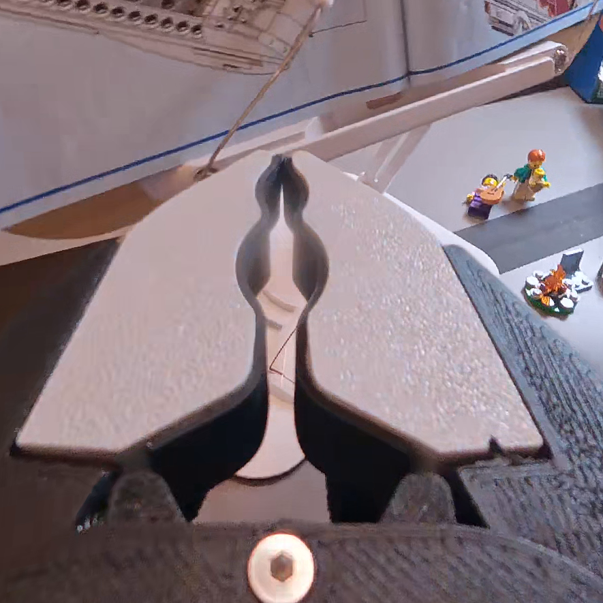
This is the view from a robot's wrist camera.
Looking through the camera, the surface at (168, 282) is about 8.8 cm away.
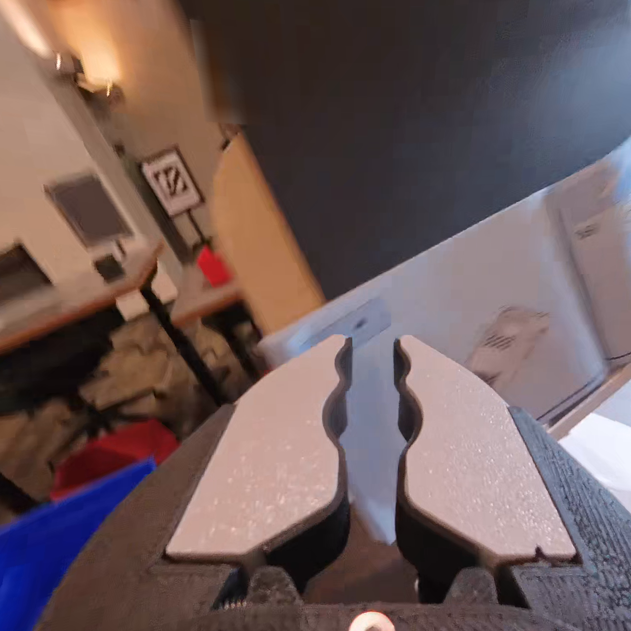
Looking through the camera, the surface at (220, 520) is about 6.7 cm away.
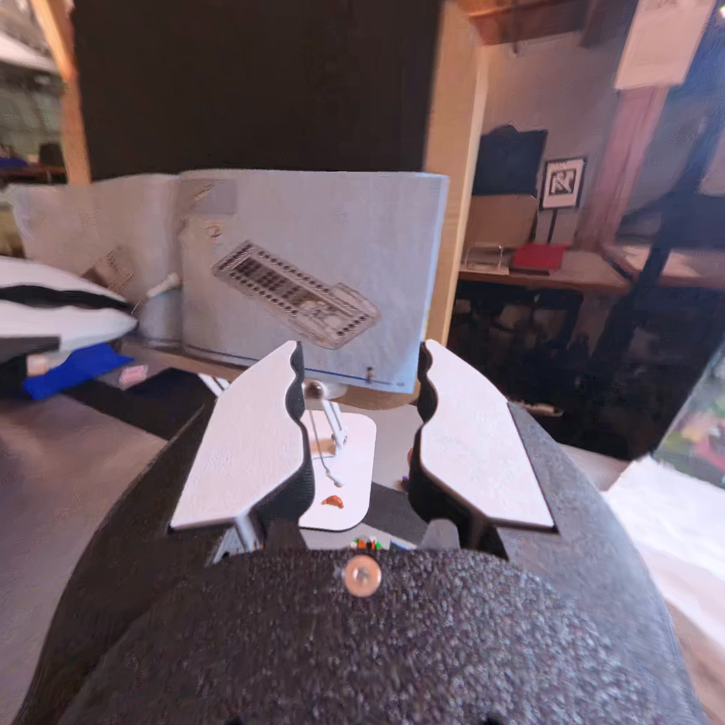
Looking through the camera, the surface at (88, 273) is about 25.6 cm away.
